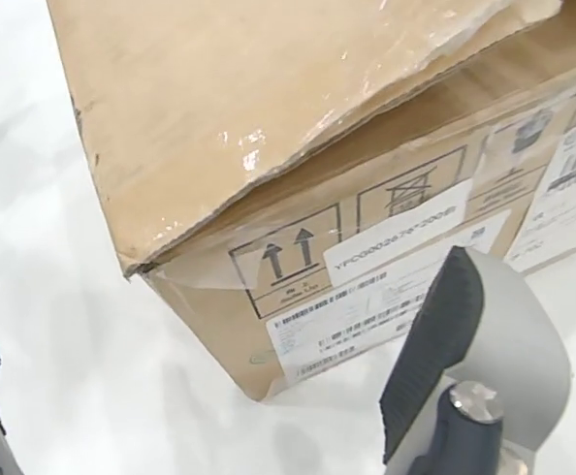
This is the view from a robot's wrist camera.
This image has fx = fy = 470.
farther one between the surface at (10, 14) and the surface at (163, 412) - The surface at (10, 14).
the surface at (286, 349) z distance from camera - 21.8 cm.
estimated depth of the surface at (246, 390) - 24.2 cm.
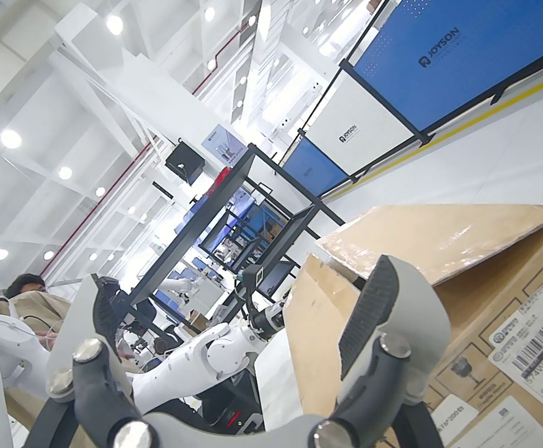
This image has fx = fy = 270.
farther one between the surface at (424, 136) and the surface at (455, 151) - The surface at (424, 136).
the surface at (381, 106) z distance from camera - 280.4 cm.
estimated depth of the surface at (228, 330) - 56.7 cm.
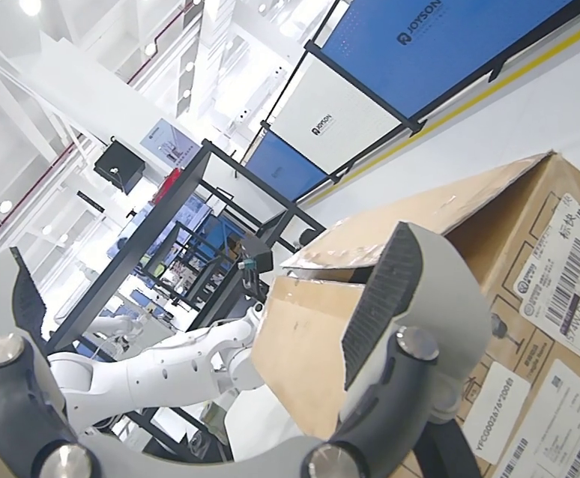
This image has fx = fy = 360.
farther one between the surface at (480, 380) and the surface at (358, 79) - The surface at (358, 79).
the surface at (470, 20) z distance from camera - 224.5 cm.
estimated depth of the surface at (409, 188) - 252.0 cm.
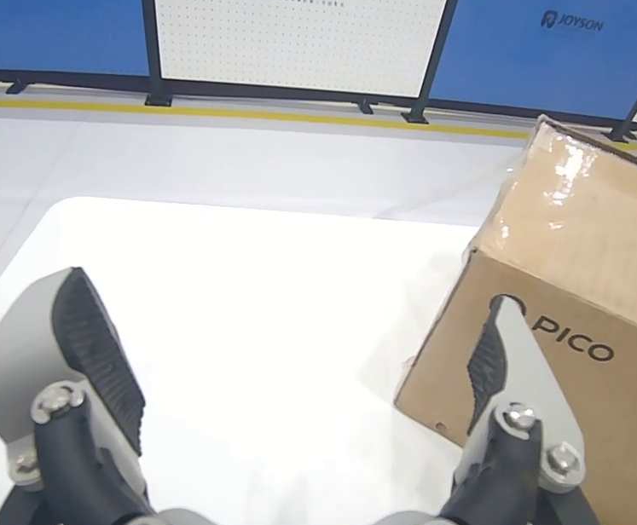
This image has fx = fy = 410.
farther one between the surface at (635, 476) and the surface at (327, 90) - The surface at (327, 90).
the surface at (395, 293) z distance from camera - 42.9 cm.
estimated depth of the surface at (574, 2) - 218.9 cm.
